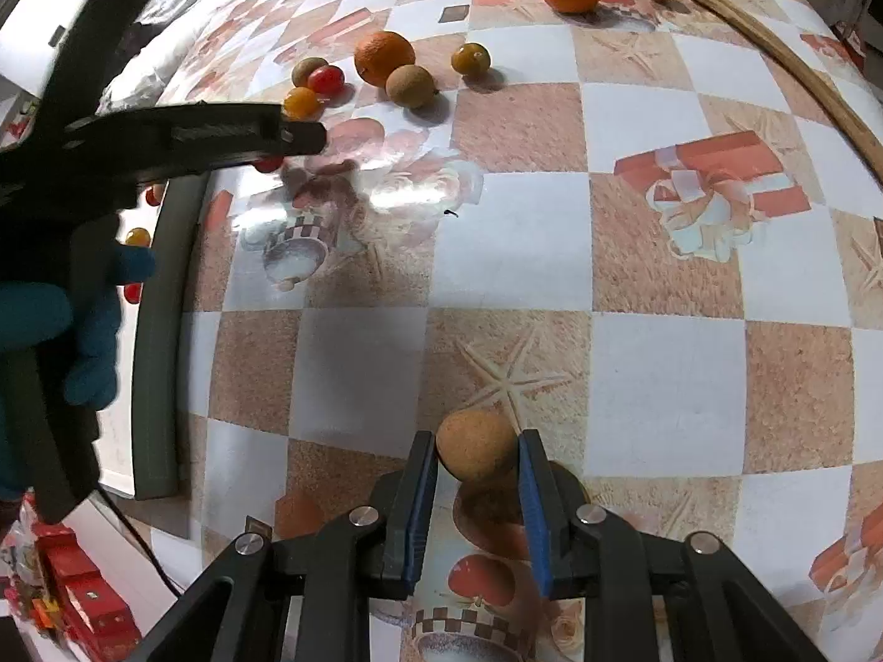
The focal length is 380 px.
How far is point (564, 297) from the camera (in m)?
0.146
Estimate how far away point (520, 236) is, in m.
0.154
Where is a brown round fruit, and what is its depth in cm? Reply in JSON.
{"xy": [309, 63], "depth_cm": 18.6}
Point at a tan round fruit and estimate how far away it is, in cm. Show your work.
Pixel: (475, 440)
Opposite edges: (476, 410), (476, 481)
Apparent span = 481 - 410 = 71 px
Physical span ≈ 2.2 cm
Depth = focal length · physical span / apparent span = 380 · 2.2 / 71 = 11.8 cm
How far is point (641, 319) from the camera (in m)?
0.138
